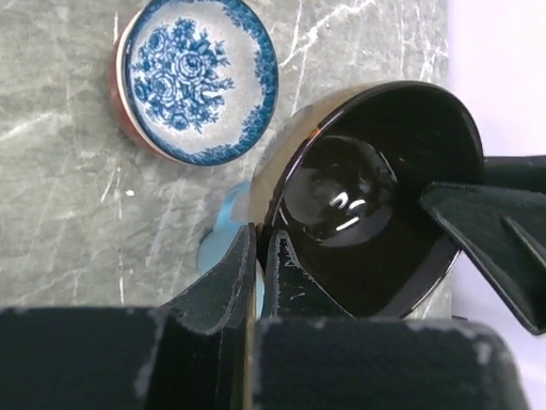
Prompt: Point <443, 238> further away than point <2, 145>? Yes or no?
Response: no

Prompt: which is nearer, point <399, 33> or point <172, 222>
Tell me briefly.
Response: I'd say point <172, 222>.

Prompt: what is distance of point <20, 117> to the camera
Tell me briefly.
Response: Roughly 27.4 centimeters.

Prompt: how far away is point <524, 42> from point <443, 238>
Tell me briefly.
Response: I get 64.8 centimeters.

Prompt: Which object lies further away from the lens, point <445, 191> or point <524, 42>? Tell me briefly.
Response: Point <524, 42> is the farther one.

Prompt: What is the distance between point <20, 117> and point <172, 222>, measured point to point? Tell me briefly.
Response: It's about 13.4 centimeters.

